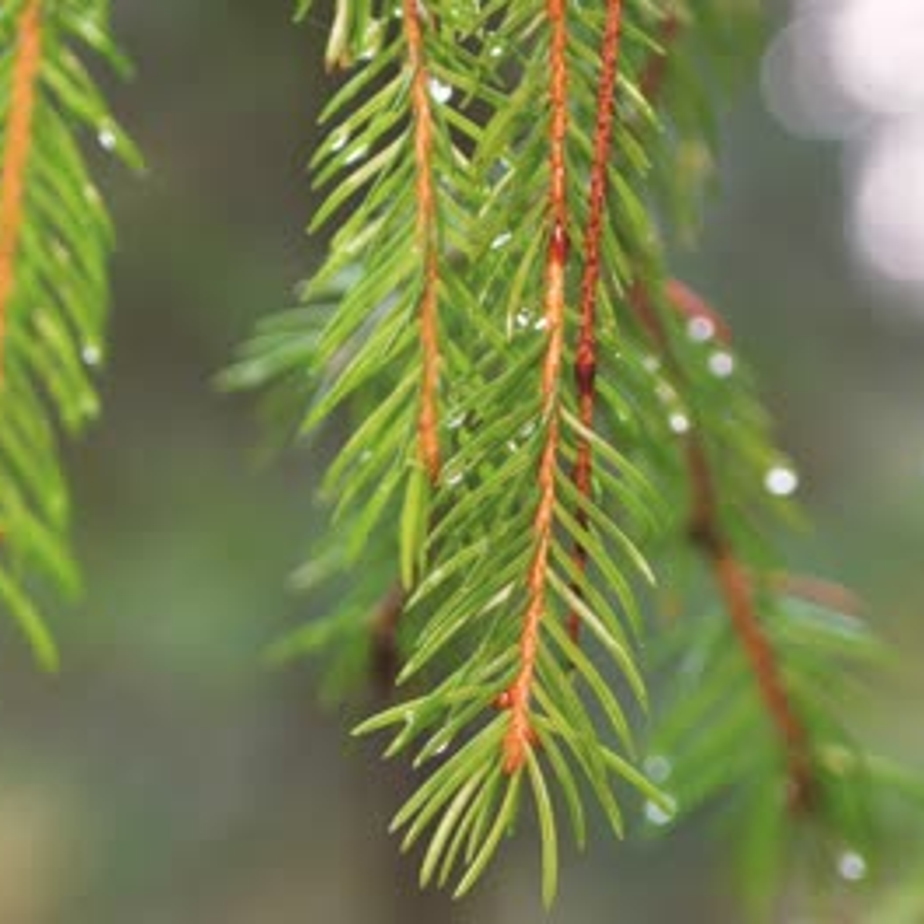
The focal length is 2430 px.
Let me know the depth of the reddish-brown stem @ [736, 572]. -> 0.469 m.
